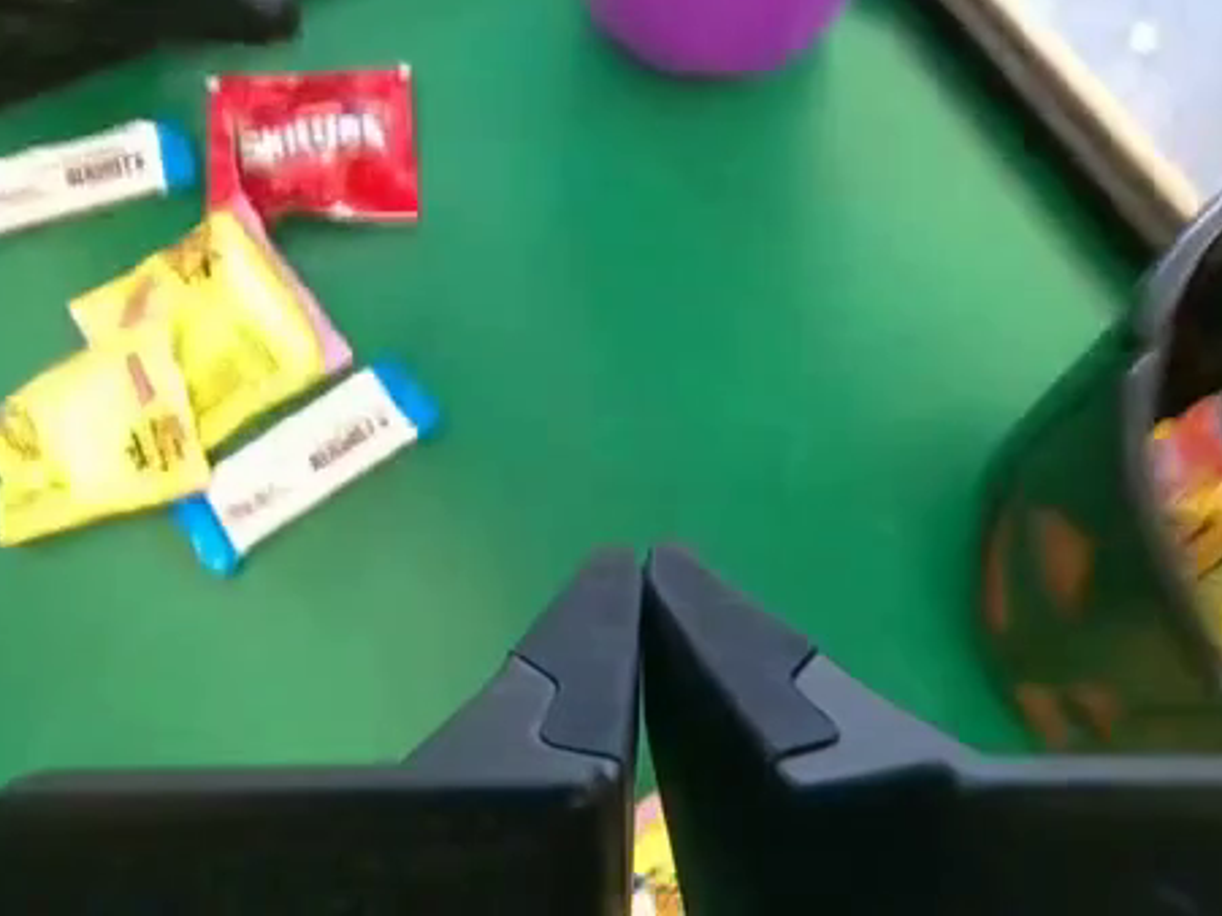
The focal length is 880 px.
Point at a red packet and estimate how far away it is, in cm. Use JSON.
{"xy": [310, 128], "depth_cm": 35.2}
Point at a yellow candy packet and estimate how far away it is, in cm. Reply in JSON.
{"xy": [93, 445], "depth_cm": 30.9}
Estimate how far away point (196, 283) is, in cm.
32.6
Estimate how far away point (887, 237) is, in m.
0.340
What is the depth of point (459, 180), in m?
0.353
